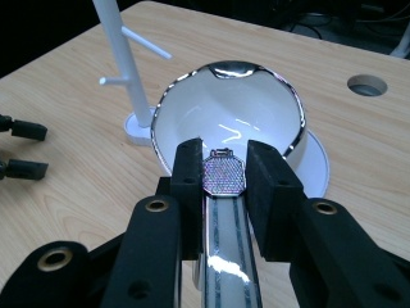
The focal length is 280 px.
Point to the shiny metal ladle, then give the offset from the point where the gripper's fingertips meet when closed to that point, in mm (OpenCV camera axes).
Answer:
(227, 121), offset (16, -41, 187)

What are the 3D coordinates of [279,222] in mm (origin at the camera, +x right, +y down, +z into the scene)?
(21, 19, 78)

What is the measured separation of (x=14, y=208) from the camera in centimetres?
31.5

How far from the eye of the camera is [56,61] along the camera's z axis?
528 millimetres

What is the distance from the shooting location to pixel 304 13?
5.824 feet

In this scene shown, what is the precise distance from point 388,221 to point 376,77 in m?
0.226

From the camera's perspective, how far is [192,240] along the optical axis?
0.082 metres

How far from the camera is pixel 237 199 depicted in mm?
96

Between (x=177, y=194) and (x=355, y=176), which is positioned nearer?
(x=177, y=194)

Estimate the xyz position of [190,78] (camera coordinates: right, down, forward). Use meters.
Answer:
(-0.014, -0.069, 0.258)

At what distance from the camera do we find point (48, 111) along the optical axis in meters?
0.427

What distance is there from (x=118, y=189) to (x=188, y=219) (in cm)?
25.5

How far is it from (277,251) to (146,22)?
61.1 centimetres

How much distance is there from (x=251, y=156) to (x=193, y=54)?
424 millimetres

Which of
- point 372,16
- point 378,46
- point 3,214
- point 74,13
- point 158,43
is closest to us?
point 3,214

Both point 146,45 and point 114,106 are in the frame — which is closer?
point 146,45

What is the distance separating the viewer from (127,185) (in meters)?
0.318

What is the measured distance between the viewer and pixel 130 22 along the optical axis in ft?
1.968
